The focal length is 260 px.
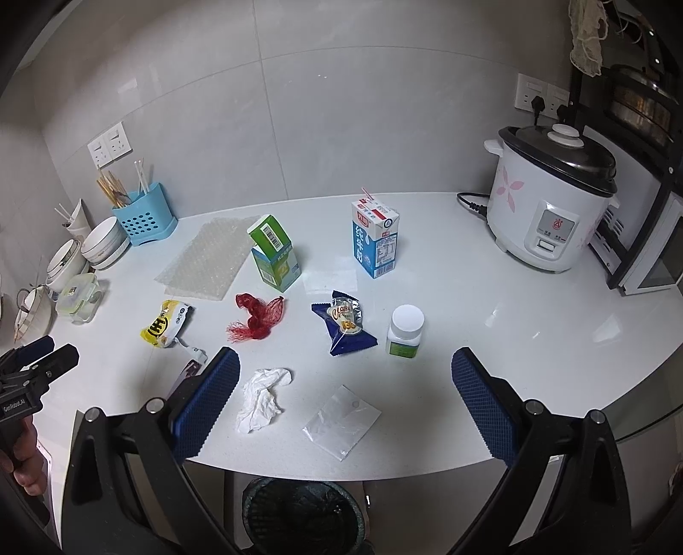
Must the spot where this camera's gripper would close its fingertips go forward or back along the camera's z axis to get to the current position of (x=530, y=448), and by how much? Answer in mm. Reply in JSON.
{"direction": "back", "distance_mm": 83}

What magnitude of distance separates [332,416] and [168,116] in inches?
25.48

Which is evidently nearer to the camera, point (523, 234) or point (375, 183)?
point (523, 234)

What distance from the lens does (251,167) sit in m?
0.520

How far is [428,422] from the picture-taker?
0.865ft

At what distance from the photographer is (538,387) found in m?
0.265

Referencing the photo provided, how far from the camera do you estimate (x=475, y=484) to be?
734 millimetres

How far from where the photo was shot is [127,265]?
50.1 cm

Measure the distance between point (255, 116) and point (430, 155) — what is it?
14.85 inches

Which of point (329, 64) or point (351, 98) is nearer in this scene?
point (329, 64)

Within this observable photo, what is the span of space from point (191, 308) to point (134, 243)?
37.9cm

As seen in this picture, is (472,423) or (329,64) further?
(329,64)

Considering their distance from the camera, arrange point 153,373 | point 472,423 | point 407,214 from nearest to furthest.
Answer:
point 472,423 < point 153,373 < point 407,214

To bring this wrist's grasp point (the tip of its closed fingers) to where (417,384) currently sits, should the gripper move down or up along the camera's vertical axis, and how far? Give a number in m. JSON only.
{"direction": "down", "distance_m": 0.093}

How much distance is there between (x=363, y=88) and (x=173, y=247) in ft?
1.763

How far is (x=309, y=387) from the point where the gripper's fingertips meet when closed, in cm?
20.7

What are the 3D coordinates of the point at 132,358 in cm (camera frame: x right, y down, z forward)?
(-37.7, 14.0, 33.0)

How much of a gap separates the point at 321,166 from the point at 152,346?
490mm

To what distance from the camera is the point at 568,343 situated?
0.298m

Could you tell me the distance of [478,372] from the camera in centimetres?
8.6

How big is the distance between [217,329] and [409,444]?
1.037ft

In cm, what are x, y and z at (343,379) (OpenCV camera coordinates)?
(-0.5, 12.5, 31.0)

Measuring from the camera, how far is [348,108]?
1.421 ft

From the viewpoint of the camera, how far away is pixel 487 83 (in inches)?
14.42

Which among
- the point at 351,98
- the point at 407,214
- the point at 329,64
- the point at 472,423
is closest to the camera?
the point at 472,423

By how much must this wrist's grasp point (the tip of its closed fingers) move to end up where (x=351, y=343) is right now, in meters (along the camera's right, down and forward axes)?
(0.004, 0.043, 0.186)

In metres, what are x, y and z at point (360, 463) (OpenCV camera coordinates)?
(0.013, 0.205, 0.239)
